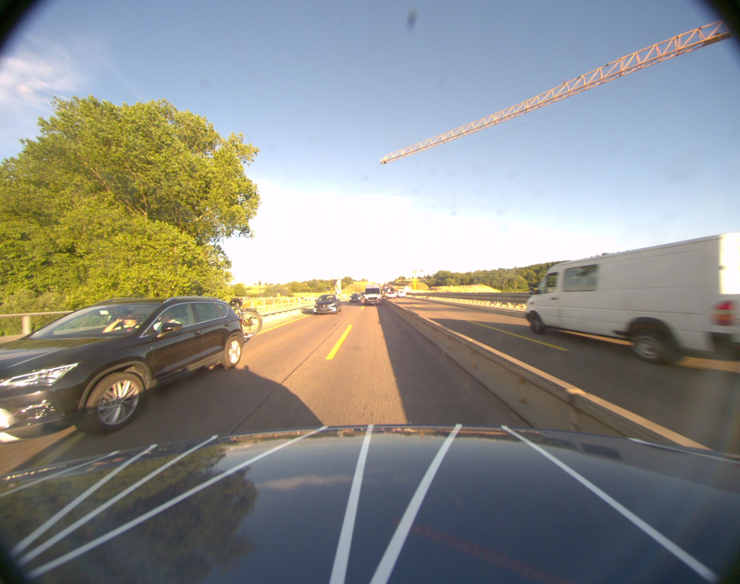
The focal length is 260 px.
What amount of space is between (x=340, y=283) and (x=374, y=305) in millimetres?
34357

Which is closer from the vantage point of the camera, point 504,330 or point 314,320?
point 504,330

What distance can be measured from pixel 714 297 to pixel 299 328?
41.9ft

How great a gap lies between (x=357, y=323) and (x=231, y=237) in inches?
776

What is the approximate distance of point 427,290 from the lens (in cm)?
5344

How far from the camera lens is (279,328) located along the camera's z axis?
13.2 m

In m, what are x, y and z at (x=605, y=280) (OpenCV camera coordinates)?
(5.31, -0.34, 5.90)

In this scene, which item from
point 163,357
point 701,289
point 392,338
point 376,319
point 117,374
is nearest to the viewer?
point 117,374

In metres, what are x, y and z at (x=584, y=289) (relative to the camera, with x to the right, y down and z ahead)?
(5.38, -0.14, 6.56)

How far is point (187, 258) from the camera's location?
21.2m

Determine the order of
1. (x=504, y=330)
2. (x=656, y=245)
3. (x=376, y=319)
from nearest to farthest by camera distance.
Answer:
(x=656, y=245), (x=504, y=330), (x=376, y=319)

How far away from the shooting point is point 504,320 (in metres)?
12.7

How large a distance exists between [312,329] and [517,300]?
1410 cm

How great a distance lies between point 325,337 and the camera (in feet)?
33.1

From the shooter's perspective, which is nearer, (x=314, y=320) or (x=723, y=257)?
(x=723, y=257)

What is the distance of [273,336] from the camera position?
10.8 metres

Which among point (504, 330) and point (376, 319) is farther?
point (376, 319)

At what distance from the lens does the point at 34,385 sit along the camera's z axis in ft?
8.58

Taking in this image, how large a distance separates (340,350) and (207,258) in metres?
24.8

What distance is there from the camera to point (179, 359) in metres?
4.03

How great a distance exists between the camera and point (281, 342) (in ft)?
30.3

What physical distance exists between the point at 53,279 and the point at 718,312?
67488 mm

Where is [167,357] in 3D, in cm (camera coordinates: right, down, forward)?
(-305, 94, 387)
